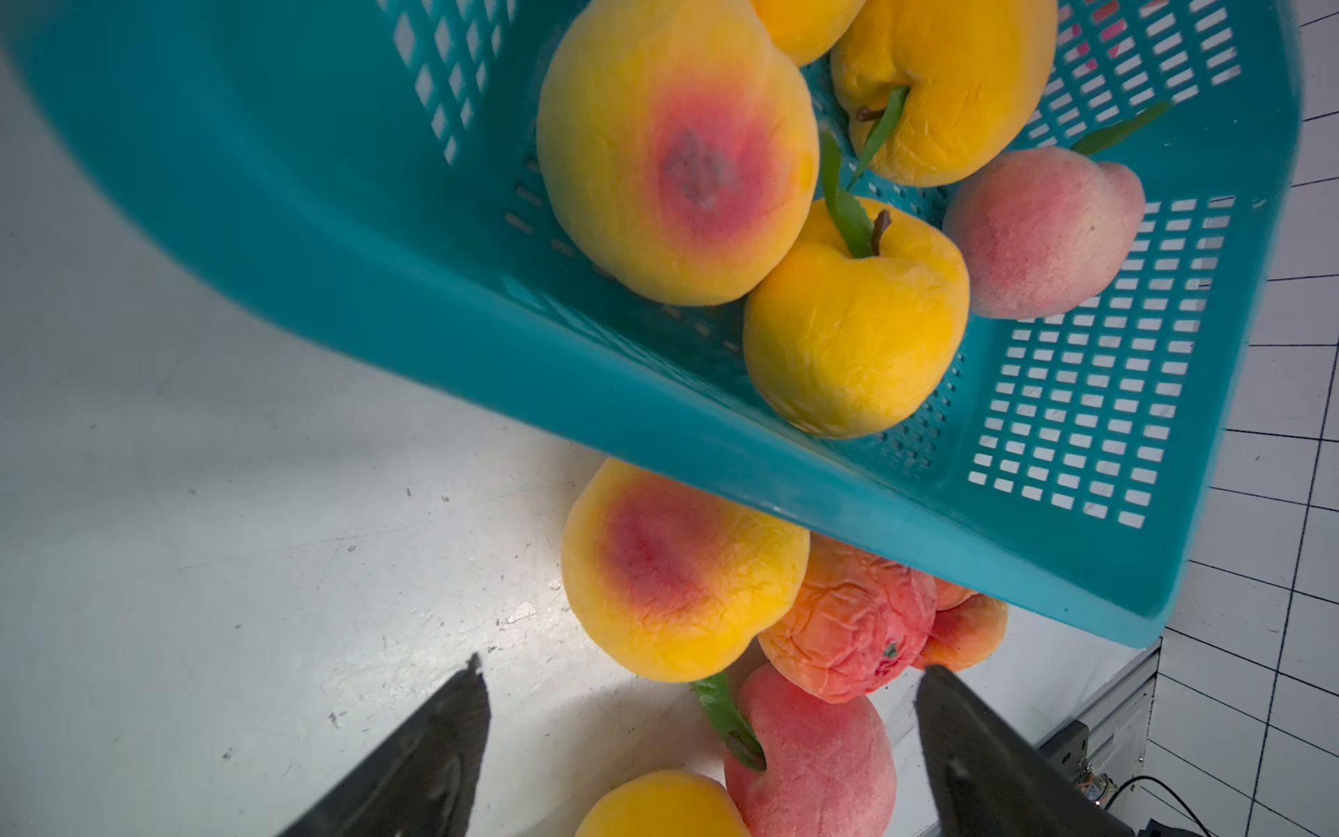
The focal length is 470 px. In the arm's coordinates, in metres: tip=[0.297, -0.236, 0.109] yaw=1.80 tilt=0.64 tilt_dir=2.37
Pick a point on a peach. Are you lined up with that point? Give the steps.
Peach: at (676, 132)
Going straight down, the gripper lands at: (621, 610)
Gap right in the picture ≈ 0.009 m
Gap up in the picture ≈ 0.107 m
Picture right, in the arm's axes = (cos(yaw), sin(yaw)) = (cos(1.80), sin(1.80)) = (-0.227, 0.974)
Picture up, in the arm's axes = (-sin(yaw), cos(yaw)) = (-0.974, -0.227)
Move = gap right * picture right + gap up * picture up = 0.009 * (-0.227, 0.974) + 0.107 * (-0.974, -0.227) = (-0.106, -0.016) m
Goal = tip + move = (0.297, -0.236) + (-0.106, -0.016) = (0.191, -0.252) m
Distance to move = sqrt((-0.106)^2 + (-0.016)^2) = 0.107 m
Lined up (within 0.02 m)? 0.107 >= 0.02, so no
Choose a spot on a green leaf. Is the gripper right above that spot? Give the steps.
Green leaf: at (1113, 134)
Going straight down, the gripper lands at: (621, 610)
Gap right in the picture ≈ 0.271 m
Gap up in the picture ≈ 0.163 m
Picture right, in the arm's axes = (cos(yaw), sin(yaw)) = (cos(1.80), sin(1.80)) = (-0.227, 0.974)
Picture up, in the arm's axes = (-sin(yaw), cos(yaw)) = (-0.974, -0.227)
Move = gap right * picture right + gap up * picture up = 0.271 * (-0.227, 0.974) + 0.163 * (-0.974, -0.227) = (-0.220, 0.227) m
Goal = tip + move = (0.297, -0.236) + (-0.220, 0.227) = (0.077, -0.009) m
Distance to move = sqrt((-0.220)^2 + 0.227^2) = 0.316 m
Lined up (within 0.02 m)? 0.316 >= 0.02, so no
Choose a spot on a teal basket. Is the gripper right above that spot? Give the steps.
Teal basket: at (1057, 451)
Going straight down, the gripper lands at: (621, 610)
Gap right in the picture ≈ 0.249 m
Gap up in the picture ≈ 0.012 m
Picture right, in the arm's axes = (cos(yaw), sin(yaw)) = (cos(1.80), sin(1.80)) = (-0.227, 0.974)
Picture up, in the arm's axes = (-sin(yaw), cos(yaw)) = (-0.974, -0.227)
Move = gap right * picture right + gap up * picture up = 0.249 * (-0.227, 0.974) + 0.012 * (-0.974, -0.227) = (-0.068, 0.240) m
Goal = tip + move = (0.297, -0.236) + (-0.068, 0.240) = (0.229, 0.004) m
Distance to move = sqrt((-0.068)^2 + 0.240^2) = 0.249 m
Lined up (within 0.02 m)? 0.249 >= 0.02, so no
